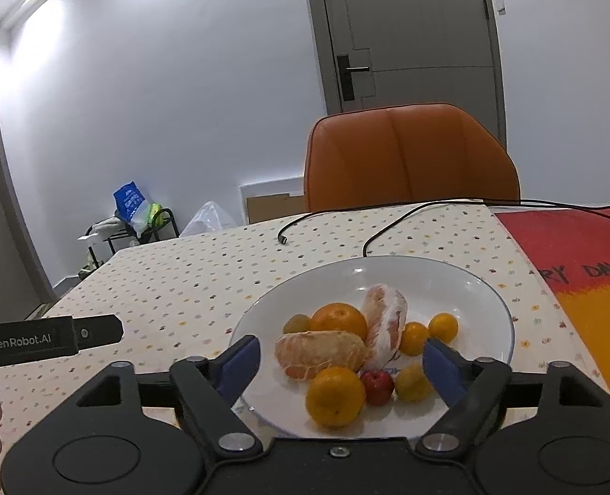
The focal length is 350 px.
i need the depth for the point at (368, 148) 671 mm.
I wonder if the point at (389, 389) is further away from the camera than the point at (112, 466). Yes.
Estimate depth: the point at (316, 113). 1629 mm.
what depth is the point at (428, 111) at 699 mm.
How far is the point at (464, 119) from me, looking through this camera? 673 mm.
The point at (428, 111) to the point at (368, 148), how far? 182 mm.
